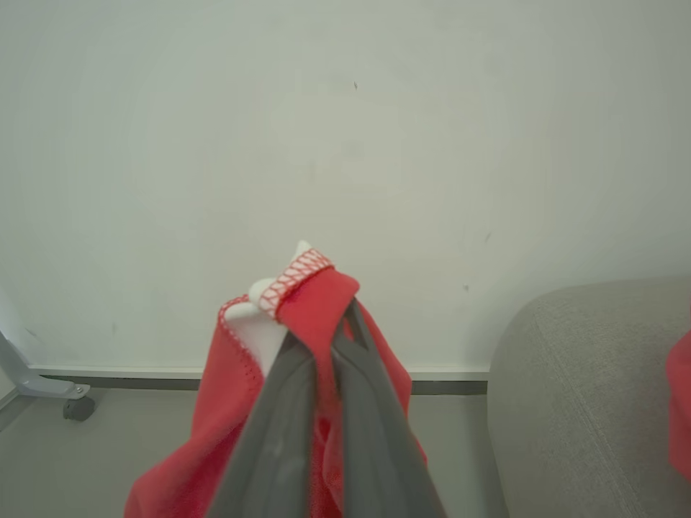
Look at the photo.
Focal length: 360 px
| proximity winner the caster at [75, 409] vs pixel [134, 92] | pixel [134, 92] |
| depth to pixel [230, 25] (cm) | 47.6 |
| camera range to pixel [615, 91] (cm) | 43.3 |
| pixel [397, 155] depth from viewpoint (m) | 0.510 |
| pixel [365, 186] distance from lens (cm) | 53.5 |
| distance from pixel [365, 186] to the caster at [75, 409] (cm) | 80.9 |
